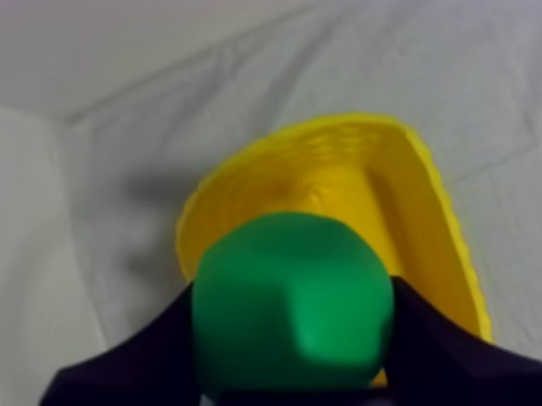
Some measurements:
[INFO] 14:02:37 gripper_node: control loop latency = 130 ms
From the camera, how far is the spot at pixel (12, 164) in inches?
16.3 in
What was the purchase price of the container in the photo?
The price of the container cannot be determined from the photo.
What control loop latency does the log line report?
130 ms
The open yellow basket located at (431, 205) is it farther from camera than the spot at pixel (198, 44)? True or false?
False
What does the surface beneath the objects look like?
The objects are above a pale grey surface with faint creases or streaks.
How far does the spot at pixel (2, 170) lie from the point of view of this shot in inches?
15.7 in
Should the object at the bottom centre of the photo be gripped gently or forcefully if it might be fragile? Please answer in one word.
Gently
